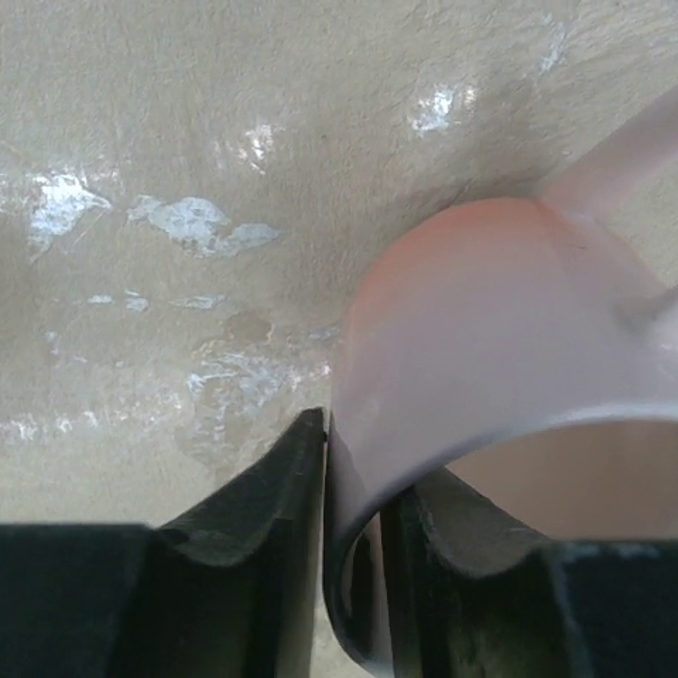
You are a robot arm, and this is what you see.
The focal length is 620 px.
Robot, is the pale pink mug under 3.9 inches from your finger tips? (yes/no)
yes
